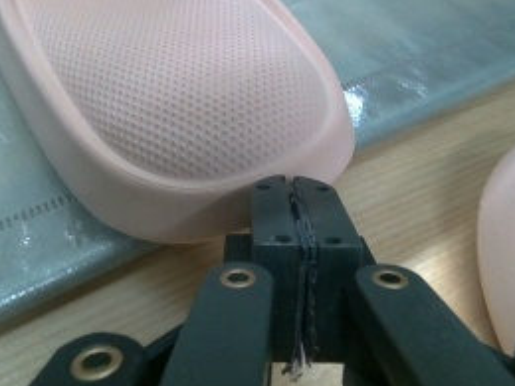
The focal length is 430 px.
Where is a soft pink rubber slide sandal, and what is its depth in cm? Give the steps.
Pixel: (173, 78)
Opposite edges: (22, 111), (345, 111)
Span in pixels = 345 − 22 = 323 px
Real span ≈ 9.5 cm
Distance from the camera = focal length × real span / span in pixels = 430 × 9.5 / 323 = 12.6 cm
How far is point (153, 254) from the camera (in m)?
0.132
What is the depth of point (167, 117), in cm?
11.2
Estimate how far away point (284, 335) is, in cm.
8.2
